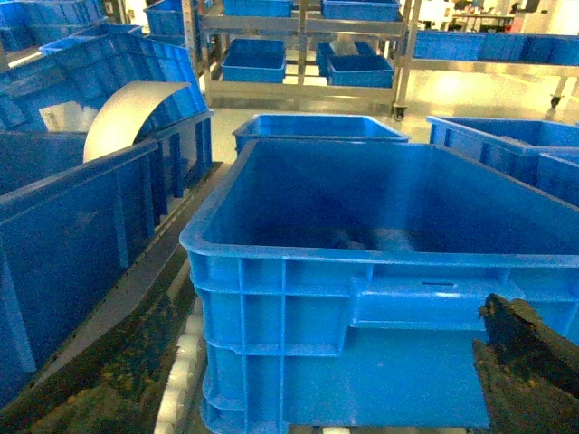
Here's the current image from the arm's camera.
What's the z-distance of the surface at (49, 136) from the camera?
55.3 cm
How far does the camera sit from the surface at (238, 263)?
21.5 cm
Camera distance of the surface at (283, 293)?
22.0 cm
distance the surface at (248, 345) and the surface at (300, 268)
7.0 cm
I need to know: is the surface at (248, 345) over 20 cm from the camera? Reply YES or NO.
YES
